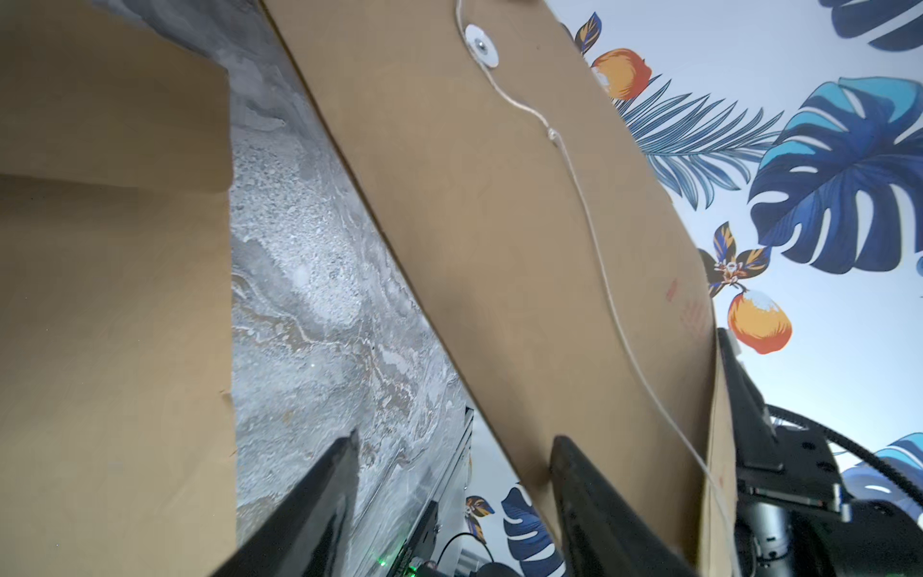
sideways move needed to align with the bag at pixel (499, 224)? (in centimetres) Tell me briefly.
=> 1.7 cm right.
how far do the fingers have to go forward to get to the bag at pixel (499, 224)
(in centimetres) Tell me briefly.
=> Around 5.4 cm to go.
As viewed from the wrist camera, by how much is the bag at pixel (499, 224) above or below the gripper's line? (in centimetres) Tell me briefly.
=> Go 4.8 cm up.
